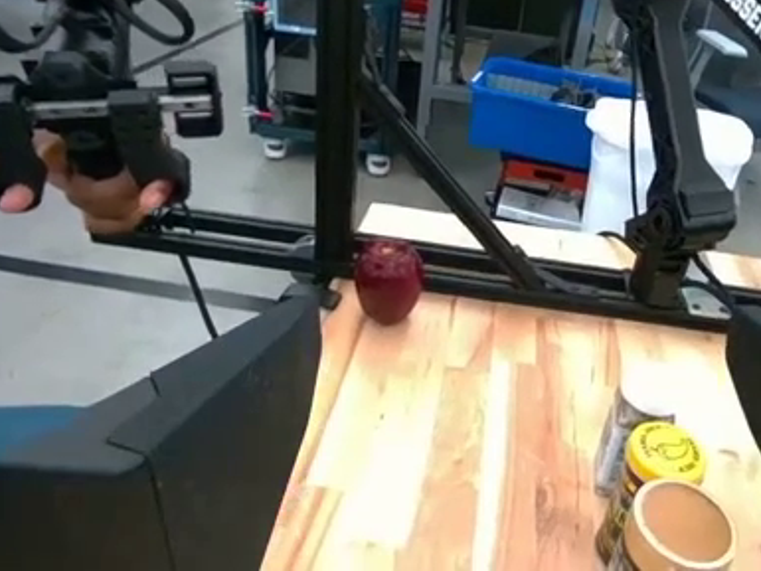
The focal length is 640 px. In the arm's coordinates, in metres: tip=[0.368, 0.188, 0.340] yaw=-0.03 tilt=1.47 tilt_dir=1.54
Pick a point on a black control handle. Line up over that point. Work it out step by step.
Black control handle: pixel (60, 95)
Going straight down, the gripper lands: below the image
Offset right in the image ≈ -0.239 m
Offset up in the image ≈ 0.262 m
Image right, in the arm's axes = (cos(yaw), sin(yaw)) = (cos(-0.03), sin(-0.03)) = (1.000, -0.030)
Image up, in the arm's axes = (-sin(yaw), cos(yaw)) = (0.030, 1.000)
Move = offset right * image right + offset up * image up = -0.239 * (1.000, -0.030) + 0.262 * (0.030, 1.000) = (-0.231, 0.269) m
Target = tip + move = (0.368, 0.188) + (-0.231, 0.269) = (0.137, 0.457) m
Distance to move = sqrt((-0.231)^2 + 0.269^2) = 0.355 m
Lined up before moving (within 0.02 m)? 0.355 >= 0.02, so no
